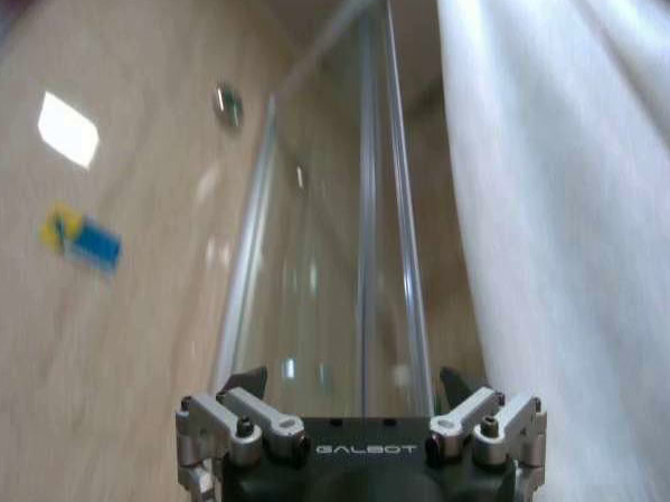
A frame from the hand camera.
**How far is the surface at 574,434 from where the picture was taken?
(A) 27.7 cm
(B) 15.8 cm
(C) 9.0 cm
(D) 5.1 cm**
A

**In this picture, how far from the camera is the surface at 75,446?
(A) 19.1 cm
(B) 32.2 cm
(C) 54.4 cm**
C

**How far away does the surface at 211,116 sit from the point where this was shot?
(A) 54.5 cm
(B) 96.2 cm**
B

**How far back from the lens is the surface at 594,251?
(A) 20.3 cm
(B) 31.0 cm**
B

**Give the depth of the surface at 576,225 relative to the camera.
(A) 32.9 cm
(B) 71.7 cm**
A

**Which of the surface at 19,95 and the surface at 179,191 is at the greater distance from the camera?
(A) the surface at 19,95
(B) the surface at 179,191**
B

